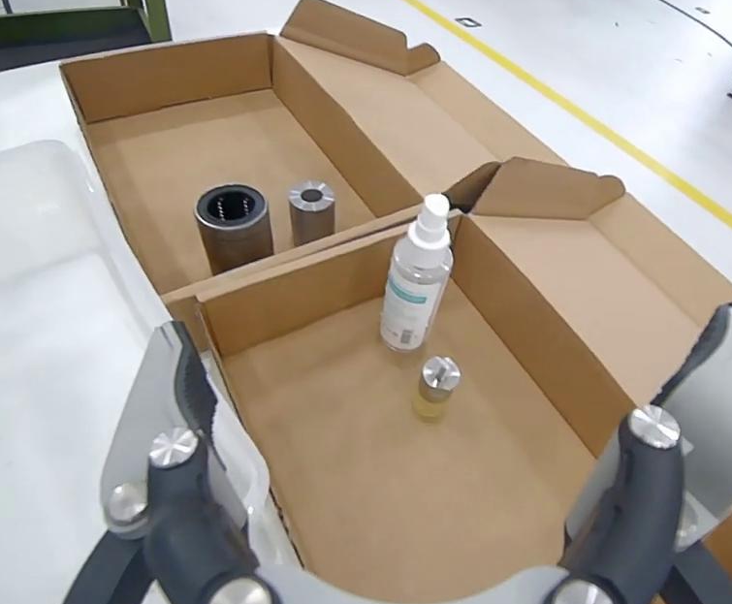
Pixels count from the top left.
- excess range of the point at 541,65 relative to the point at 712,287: 1690 millimetres
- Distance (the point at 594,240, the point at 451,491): 304 millimetres
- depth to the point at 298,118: 541 millimetres
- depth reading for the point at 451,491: 308 millimetres
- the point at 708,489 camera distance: 74 millimetres
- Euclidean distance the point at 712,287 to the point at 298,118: 488 millimetres
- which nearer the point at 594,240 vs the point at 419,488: the point at 419,488
